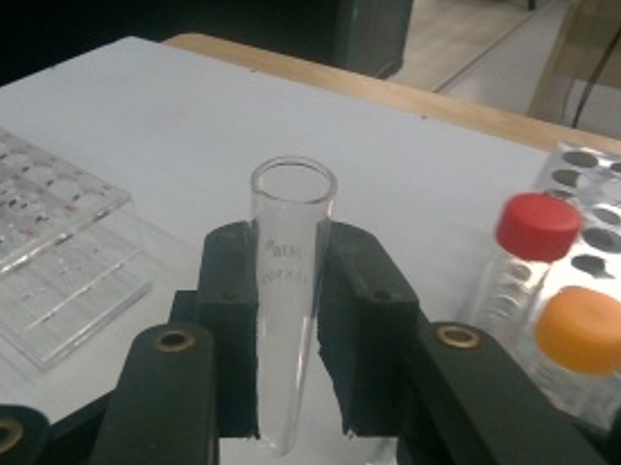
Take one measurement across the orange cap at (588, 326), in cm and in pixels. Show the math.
Physical span ≈ 2.0 cm
Edges: (568, 367), (604, 296)
Span in the image = √((604 − 568)² + (367 − 296)²) = 80 px
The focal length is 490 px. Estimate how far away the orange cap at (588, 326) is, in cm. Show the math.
Distance from the camera = focal length × physical span / span in the image = 490 × 2.0 / 80 = 12.2 cm
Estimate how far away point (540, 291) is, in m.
0.146
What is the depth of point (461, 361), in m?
0.068
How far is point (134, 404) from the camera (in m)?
0.060
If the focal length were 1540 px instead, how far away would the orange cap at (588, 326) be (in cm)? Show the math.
Distance from the camera = focal length × physical span / span in the image = 1540 × 2.0 / 80 = 38.5 cm
